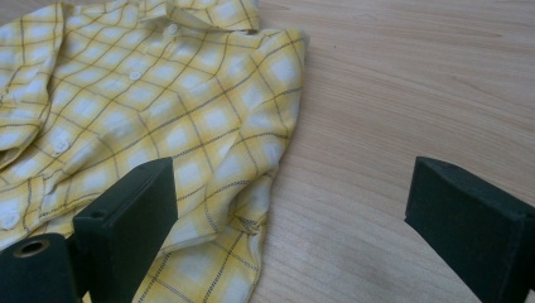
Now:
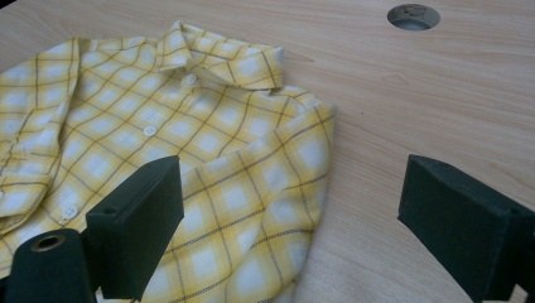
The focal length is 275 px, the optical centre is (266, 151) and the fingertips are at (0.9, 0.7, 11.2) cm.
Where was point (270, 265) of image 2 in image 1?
[247, 158]
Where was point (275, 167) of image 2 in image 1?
[252, 88]
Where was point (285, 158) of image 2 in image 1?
[260, 78]
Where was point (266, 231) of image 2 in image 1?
[243, 135]
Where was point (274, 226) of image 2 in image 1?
[250, 131]
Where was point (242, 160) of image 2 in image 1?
[221, 85]
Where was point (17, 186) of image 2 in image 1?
[9, 127]
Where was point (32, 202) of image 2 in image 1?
[24, 139]
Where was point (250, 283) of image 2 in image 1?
[228, 172]
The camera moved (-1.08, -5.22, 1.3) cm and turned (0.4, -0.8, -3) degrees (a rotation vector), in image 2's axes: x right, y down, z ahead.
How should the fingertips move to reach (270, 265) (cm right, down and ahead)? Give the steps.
Same point in image 1: (247, 158)
Lens distortion: small
With the camera's turn undone = (247, 158) rotated by (-0.4, 0.8, 3) degrees = (250, 159)
Disparity in y = 159 - 265 = -106 px
Pixels from centre = 159 - 151 = 8 px
Depth = (focal length * move down - pixels from centre * move ahead) / disparity = (275 * (-5.22) - 8 * 1.3) / (-106) = (-1435.5 - 10.4) / (-106) = -1445.9 / (-106) = 13.6 cm
Right of the camera = (x - centre x) * depth / focal length = (270 - 266) * 13.6 / 275 = 0.2 cm
Down from the camera = (y - centre y) * depth / focal length = (265 - 151) * 13.6 / 275 = 5.6 cm
From the fingertips = (right, down, depth) - fingertips = (0.2, 5.6, 13.6) - (0.9, 0.7, 11.2) = (-0.7, 4.9, 2.4) cm
Between the fingers? no
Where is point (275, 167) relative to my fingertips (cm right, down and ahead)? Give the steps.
Same point in image 1: (252, 88)
Lens distortion: small
With the camera's turn undone = (252, 88) rotated by (-0.4, 0.8, 3) degrees = (259, 90)
Disparity in y = 90 - 167 = -77 px
Pixels from centre = 90 - 151 = -61 px
Depth = (focal length * move down - pixels from centre * move ahead) / disparity = (275 * (-5.22) - (-61) * 1.3) / (-77) = (-1435.5 - (-79.3)) / (-77) = -1356.2 / (-77) = 17.6 cm
Right of the camera = (x - centre x) * depth / focal length = (275 - 266) * 17.6 / 275 = 0.6 cm
Down from the camera = (y - centre y) * depth / focal length = (167 - 151) * 17.6 / 275 = 1.0 cm
From the fingertips = (right, down, depth) - fingertips = (0.6, 1.0, 17.6) - (0.9, 0.7, 11.2) = (-0.3, 0.3, 6.4) cm
Between the fingers? no
